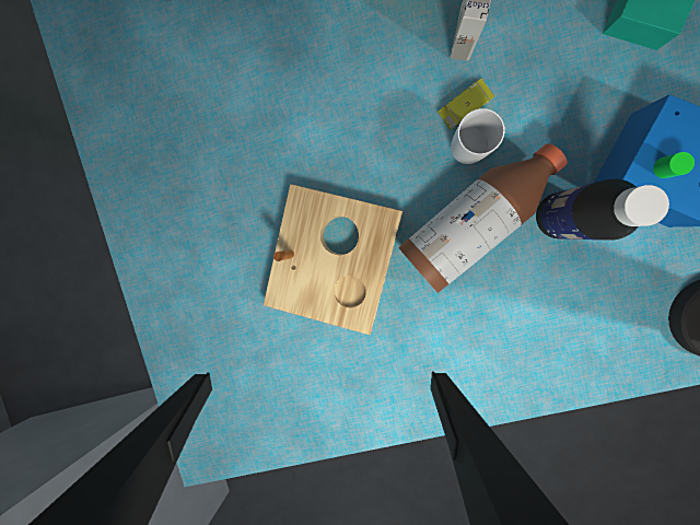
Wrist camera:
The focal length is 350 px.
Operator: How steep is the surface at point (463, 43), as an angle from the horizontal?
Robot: 90 deg.
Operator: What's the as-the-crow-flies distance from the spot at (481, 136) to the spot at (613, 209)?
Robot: 6.4 inches.
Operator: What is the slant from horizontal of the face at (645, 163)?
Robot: 0 deg.
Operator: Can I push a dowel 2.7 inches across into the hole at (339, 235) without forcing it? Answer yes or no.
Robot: No.
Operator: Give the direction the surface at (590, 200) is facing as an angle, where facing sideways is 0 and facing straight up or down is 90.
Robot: 26 deg.
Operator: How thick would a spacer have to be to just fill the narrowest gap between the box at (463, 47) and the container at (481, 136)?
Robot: 2.8 inches.
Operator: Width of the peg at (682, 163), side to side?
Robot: 0.8 inches.
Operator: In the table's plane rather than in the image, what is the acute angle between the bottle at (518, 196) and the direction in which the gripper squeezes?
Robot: 41 deg.
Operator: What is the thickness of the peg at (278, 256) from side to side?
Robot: 0.4 inches.
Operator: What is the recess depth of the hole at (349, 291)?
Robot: 0.3 inches.
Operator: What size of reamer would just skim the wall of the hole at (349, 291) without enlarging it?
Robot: 1.5 inches.
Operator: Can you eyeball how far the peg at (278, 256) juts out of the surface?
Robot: 1.7 inches.
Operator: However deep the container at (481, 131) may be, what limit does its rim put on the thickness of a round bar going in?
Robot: 1.6 inches.
